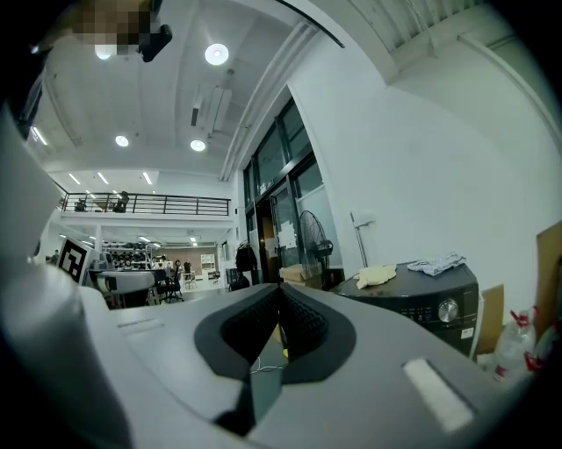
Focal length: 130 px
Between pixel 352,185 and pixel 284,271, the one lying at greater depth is pixel 284,271.
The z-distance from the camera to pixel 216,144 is 4.26 metres.
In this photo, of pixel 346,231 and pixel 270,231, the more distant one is pixel 270,231.
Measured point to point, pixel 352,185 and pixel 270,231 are 2.60 metres apart.
